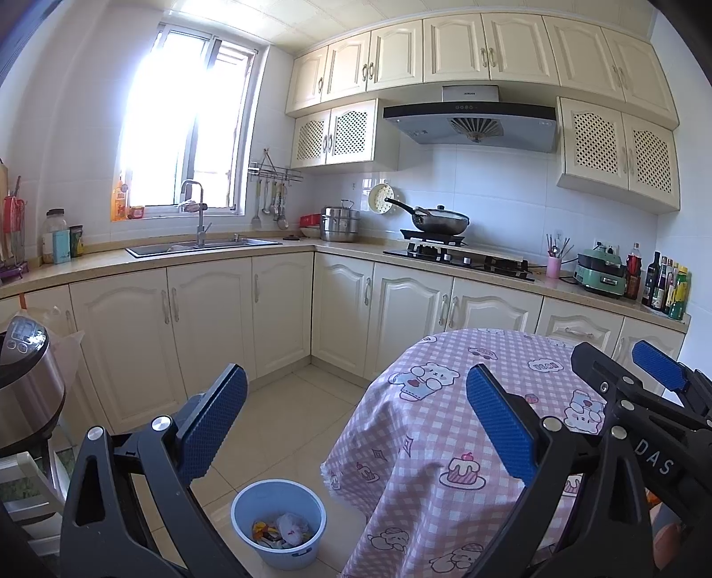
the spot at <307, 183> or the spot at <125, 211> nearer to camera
the spot at <125, 211>
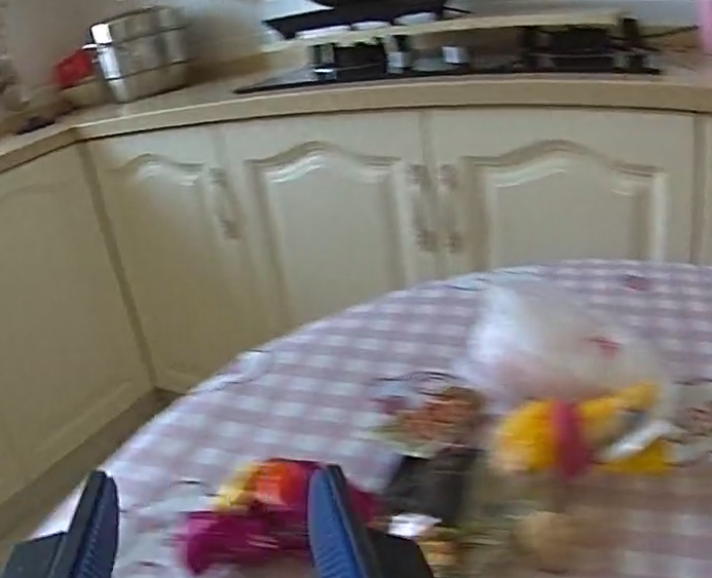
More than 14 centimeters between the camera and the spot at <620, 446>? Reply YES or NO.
YES
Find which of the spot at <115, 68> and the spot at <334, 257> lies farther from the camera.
the spot at <115, 68>
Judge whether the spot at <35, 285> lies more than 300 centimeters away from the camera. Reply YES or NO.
NO
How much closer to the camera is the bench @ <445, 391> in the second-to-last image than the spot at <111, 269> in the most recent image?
101 centimeters
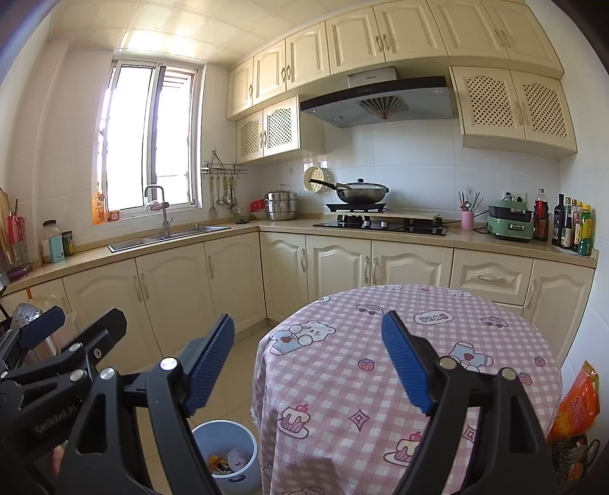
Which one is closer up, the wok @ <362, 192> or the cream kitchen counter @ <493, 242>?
the cream kitchen counter
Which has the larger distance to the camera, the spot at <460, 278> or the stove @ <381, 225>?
the stove @ <381, 225>
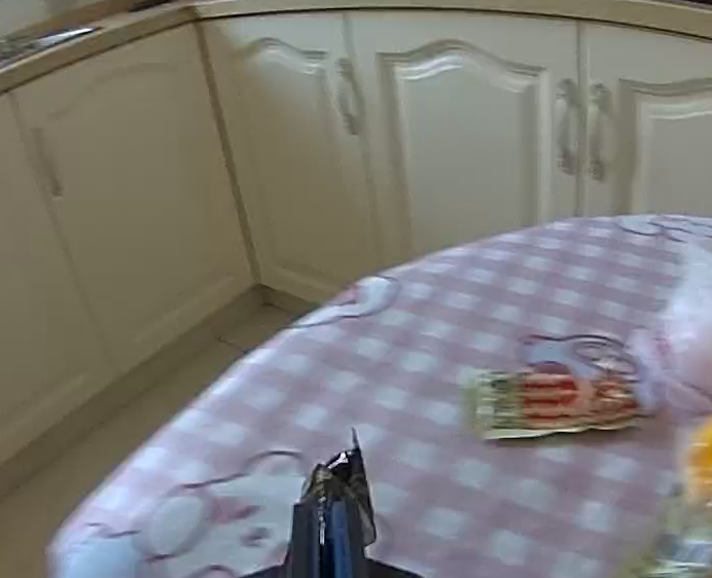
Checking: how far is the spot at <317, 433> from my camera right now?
approximately 24 centimeters
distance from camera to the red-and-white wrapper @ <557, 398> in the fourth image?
approximately 24 centimeters
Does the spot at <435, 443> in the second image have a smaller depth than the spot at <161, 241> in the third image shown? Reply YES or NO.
YES
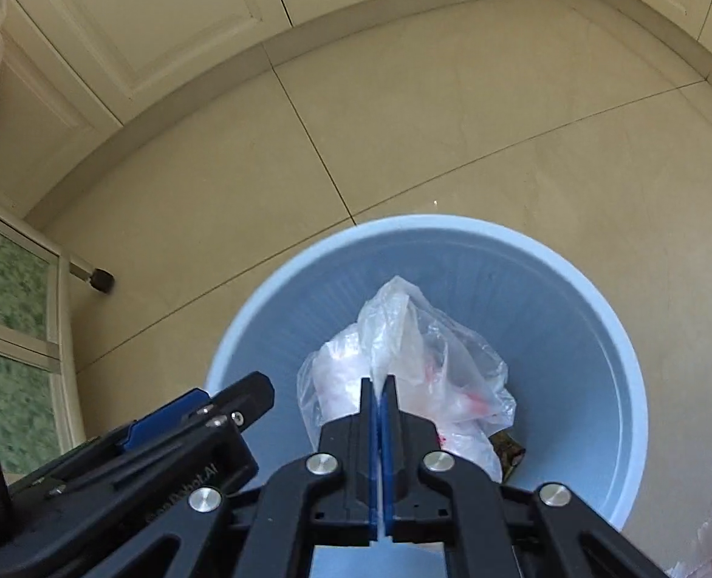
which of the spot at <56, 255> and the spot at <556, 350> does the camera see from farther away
the spot at <56, 255>
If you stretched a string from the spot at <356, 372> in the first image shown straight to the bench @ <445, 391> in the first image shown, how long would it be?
approximately 119 centimeters
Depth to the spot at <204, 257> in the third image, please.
approximately 125 centimeters
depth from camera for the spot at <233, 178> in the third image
approximately 196 centimeters
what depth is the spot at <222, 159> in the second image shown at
approximately 112 centimeters
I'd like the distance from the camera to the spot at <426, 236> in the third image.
approximately 95 centimeters
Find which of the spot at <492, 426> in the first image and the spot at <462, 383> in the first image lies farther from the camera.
the spot at <462, 383> in the first image
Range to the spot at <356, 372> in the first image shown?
approximately 152 centimeters
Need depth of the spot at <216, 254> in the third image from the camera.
approximately 131 centimeters
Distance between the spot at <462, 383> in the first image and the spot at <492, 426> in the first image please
approximately 36 centimeters
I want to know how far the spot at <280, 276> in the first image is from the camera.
approximately 137 centimeters
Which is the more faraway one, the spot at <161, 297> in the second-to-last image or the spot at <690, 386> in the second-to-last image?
the spot at <161, 297> in the second-to-last image
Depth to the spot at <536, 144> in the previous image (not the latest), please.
approximately 88 centimeters
